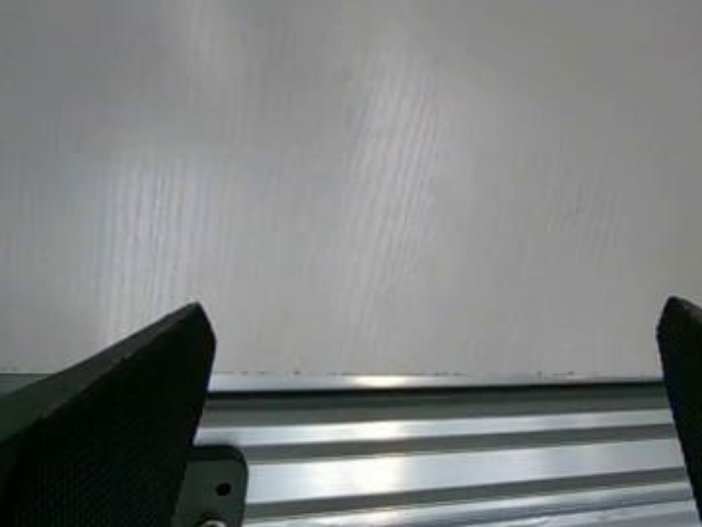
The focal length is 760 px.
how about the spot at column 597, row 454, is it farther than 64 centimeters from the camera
no

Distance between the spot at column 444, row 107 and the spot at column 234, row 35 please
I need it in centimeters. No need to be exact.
9

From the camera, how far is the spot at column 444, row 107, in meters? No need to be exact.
0.31

